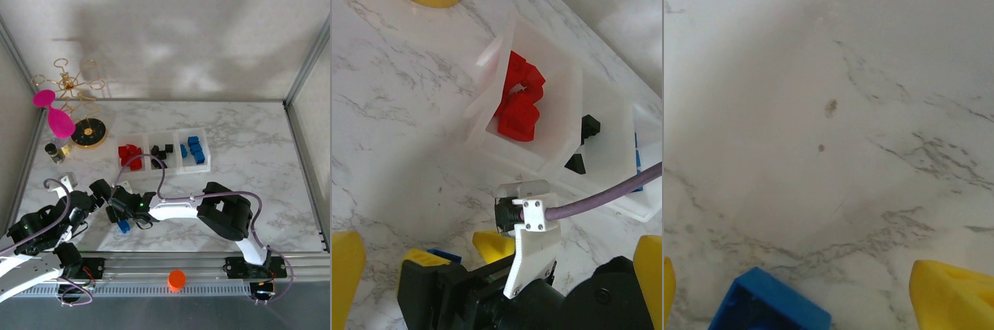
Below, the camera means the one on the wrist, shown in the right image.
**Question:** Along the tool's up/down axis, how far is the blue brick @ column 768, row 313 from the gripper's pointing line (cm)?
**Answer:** Down 0.5 cm.

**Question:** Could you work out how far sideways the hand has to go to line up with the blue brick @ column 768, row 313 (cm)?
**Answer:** Left 0.7 cm.

